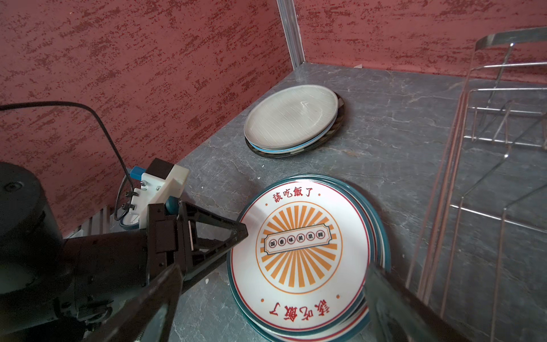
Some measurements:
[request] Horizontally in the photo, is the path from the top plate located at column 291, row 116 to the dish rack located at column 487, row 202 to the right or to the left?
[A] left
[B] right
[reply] [B]
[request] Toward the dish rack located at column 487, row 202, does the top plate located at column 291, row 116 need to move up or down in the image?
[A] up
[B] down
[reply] [B]
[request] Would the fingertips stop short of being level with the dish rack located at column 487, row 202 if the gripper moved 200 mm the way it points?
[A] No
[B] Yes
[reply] [A]
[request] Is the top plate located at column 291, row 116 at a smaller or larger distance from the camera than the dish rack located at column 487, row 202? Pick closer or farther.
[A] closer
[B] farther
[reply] [B]
